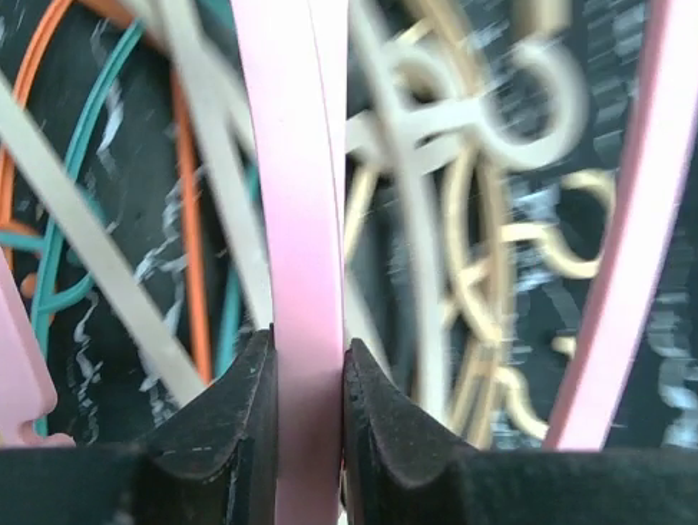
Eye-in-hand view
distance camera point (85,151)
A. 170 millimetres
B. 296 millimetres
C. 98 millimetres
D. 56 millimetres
B. 296 millimetres
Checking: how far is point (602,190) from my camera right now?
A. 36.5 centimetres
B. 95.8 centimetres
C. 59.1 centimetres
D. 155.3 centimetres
A. 36.5 centimetres
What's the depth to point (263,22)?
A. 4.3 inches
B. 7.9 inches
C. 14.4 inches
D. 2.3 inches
A. 4.3 inches
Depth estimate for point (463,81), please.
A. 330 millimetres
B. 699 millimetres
A. 330 millimetres
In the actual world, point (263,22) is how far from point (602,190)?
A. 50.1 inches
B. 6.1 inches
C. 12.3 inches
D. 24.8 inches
C. 12.3 inches
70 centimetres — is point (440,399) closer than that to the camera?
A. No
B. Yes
B. Yes
